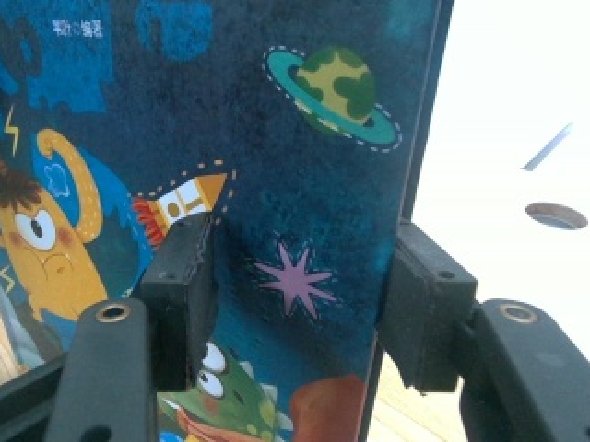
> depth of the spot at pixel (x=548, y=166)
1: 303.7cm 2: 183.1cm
2
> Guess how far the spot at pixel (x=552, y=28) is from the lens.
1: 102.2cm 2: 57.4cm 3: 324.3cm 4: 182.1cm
4
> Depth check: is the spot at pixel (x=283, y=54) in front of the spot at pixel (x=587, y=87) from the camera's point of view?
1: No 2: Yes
2
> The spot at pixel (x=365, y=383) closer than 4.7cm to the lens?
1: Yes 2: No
2
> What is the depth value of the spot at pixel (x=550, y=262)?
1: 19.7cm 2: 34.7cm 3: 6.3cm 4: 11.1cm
2
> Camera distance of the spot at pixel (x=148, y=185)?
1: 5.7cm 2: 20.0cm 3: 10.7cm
3
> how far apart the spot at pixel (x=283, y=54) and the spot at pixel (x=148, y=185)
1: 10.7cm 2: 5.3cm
2
